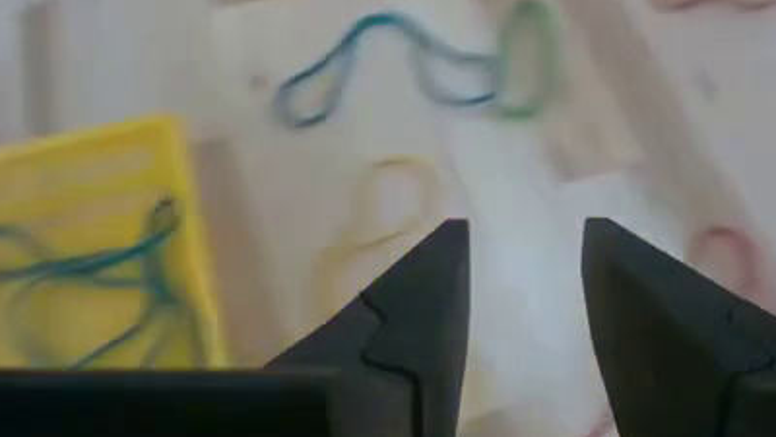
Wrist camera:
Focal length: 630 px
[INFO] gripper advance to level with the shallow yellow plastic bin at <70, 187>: 11.5 cm
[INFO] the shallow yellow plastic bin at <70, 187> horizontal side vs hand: Left
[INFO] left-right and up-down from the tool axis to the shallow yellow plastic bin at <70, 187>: 15.8 cm left, 4.5 cm down
